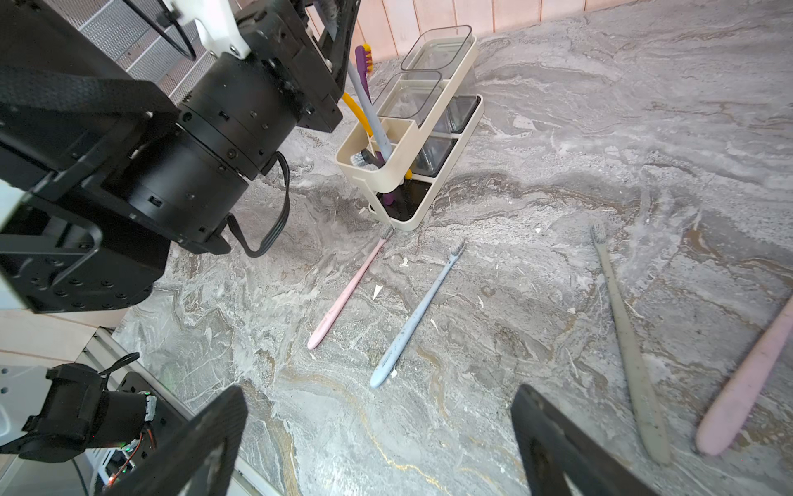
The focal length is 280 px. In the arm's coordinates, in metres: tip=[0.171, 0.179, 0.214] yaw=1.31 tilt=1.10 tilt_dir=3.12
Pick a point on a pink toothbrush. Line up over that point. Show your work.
Pink toothbrush: at (349, 287)
Spot straight below the gripper: (477, 426)
Offset right in the image ≈ -0.141 m
Offset up in the image ≈ 0.151 m
Image right, in the arm's axes = (cos(yaw), sin(yaw)) = (cos(1.31), sin(1.31)) = (0.258, 0.966)
Image up, in the arm's axes = (-sin(yaw), cos(yaw)) = (-0.966, 0.258)
Move = offset right × image right + offset up × image up = -0.141 × (0.258, 0.966) + 0.151 × (-0.966, 0.258) = (-0.182, -0.097) m
Goal = tip + move = (0.171, 0.179) + (-0.182, -0.097) = (-0.011, 0.082) m
Distance to move = √((-0.182)² + (-0.097)²) = 0.206 m
Lined up to begin with (within 0.02 m)? 0.206 ≥ 0.02, so no
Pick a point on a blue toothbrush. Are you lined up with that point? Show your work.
Blue toothbrush: at (418, 313)
Spot straight below the gripper: (477, 426)
Offset right in the image ≈ -0.046 m
Offset up in the image ≈ 0.104 m
Image right, in the arm's axes = (cos(yaw), sin(yaw)) = (cos(1.31), sin(1.31)) = (0.258, 0.966)
Image up, in the arm's axes = (-sin(yaw), cos(yaw)) = (-0.966, 0.258)
Move = offset right × image right + offset up × image up = -0.046 × (0.258, 0.966) + 0.104 × (-0.966, 0.258) = (-0.112, -0.018) m
Goal = tip + move = (0.171, 0.179) + (-0.112, -0.018) = (0.059, 0.161) m
Distance to move = √((-0.112)² + (-0.018)²) = 0.113 m
Lined up (within 0.02 m)? 0.113 ≥ 0.02, so no
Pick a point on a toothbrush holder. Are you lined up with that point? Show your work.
Toothbrush holder: at (373, 176)
Spot straight below the gripper: (477, 426)
Offset right in the image ≈ -0.056 m
Offset up in the image ≈ 0.216 m
Image right, in the arm's axes = (cos(yaw), sin(yaw)) = (cos(1.31), sin(1.31)) = (0.258, 0.966)
Image up, in the arm's axes = (-sin(yaw), cos(yaw)) = (-0.966, 0.258)
Move = offset right × image right + offset up × image up = -0.056 × (0.258, 0.966) + 0.216 × (-0.966, 0.258) = (-0.223, 0.002) m
Goal = tip + move = (0.171, 0.179) + (-0.223, 0.002) = (-0.052, 0.181) m
Distance to move = √((-0.223)² + 0.002²) = 0.223 m
Lined up (within 0.02 m)? 0.223 ≥ 0.02, so no
